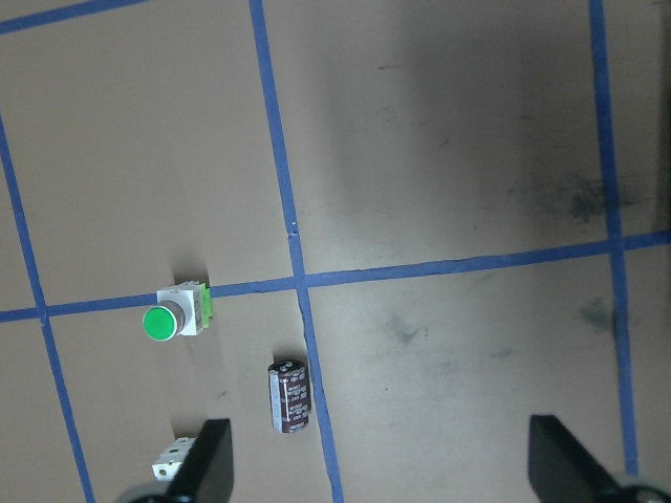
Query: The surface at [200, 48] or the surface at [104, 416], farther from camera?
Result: The surface at [104, 416].
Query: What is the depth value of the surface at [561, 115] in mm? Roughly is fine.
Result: 350 mm.
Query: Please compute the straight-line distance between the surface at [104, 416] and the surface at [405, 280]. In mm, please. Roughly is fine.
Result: 301 mm.
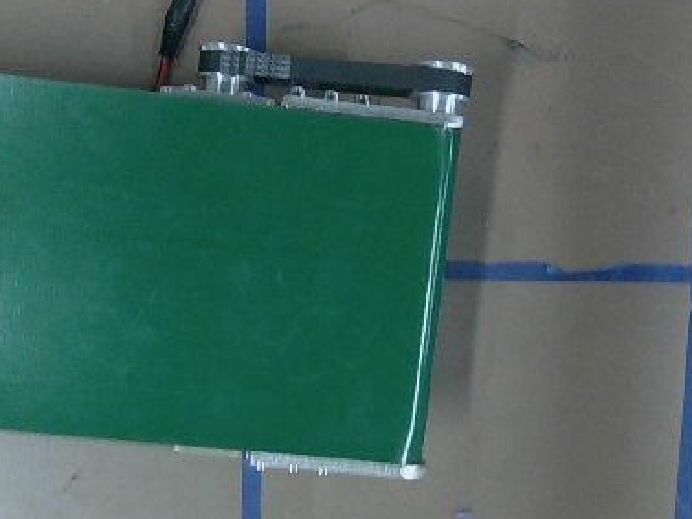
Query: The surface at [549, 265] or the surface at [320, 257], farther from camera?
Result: The surface at [549, 265].
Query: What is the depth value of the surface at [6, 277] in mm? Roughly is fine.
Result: 360 mm.
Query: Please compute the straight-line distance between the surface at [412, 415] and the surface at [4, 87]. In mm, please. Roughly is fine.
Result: 224 mm.
